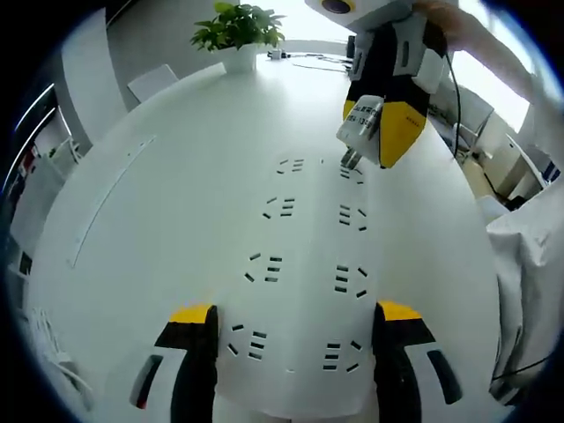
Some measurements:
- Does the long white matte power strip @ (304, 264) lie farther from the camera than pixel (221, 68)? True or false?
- false
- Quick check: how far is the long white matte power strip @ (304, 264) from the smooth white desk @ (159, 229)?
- 15.3 centimeters
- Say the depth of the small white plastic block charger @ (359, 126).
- 11.7 centimeters
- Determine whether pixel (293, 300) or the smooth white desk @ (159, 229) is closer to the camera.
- pixel (293, 300)
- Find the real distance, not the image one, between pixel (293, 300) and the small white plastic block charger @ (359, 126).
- 12.5 centimeters
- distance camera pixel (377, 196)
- 17.2 centimeters
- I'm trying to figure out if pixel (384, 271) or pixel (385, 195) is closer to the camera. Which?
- pixel (384, 271)
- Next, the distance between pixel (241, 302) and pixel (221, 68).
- 112.0 centimeters
